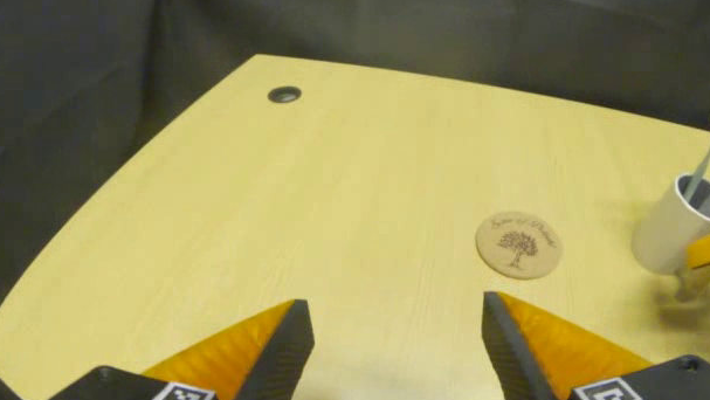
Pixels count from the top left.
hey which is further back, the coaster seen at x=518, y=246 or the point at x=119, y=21 the point at x=119, y=21
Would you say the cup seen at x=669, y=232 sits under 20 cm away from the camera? no
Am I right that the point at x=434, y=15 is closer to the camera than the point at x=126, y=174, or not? no
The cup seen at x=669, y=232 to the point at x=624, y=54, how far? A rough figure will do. 53 cm
